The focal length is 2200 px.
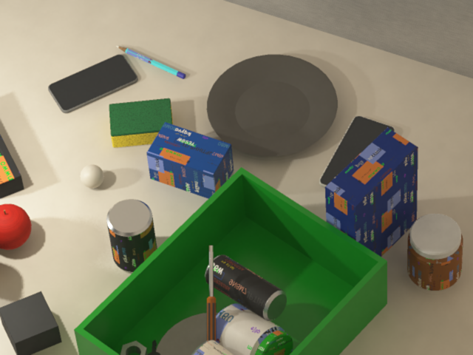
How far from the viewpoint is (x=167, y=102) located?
377.0 centimetres

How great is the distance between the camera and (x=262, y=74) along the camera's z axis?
12.574ft

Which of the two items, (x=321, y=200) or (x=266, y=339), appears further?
(x=321, y=200)

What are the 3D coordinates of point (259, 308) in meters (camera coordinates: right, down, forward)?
(0.035, 0.203, 3.409)

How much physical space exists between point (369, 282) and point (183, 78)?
1.996 ft

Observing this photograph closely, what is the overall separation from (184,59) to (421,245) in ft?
2.08

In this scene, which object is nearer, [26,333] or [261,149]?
[26,333]

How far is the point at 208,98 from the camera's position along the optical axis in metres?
3.79

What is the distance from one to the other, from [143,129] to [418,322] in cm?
59.0

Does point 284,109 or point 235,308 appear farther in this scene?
point 284,109

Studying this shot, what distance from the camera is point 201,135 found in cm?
367.6

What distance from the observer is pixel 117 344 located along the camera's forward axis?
3.52m

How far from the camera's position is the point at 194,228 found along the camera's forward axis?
11.579ft

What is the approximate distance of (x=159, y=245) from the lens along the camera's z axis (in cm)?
363.5

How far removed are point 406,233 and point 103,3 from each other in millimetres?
742

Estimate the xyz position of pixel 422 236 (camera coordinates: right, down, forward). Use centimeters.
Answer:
(29.5, 9.3, 349.2)

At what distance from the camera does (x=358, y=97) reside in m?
3.80
